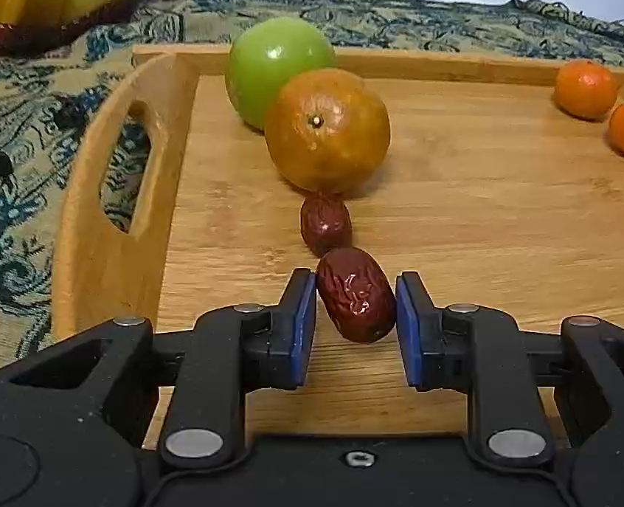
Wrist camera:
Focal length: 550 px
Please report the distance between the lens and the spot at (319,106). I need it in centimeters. 21.7 centimeters, roughly.
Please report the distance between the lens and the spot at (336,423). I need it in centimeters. 16.3 centimeters, roughly.
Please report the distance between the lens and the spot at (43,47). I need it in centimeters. 38.5 centimeters, roughly.
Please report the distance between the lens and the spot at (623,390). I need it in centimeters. 6.9 centimeters, roughly.
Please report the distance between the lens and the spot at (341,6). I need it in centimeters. 50.1 centimeters, roughly.
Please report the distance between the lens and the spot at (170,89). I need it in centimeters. 28.2 centimeters, roughly.
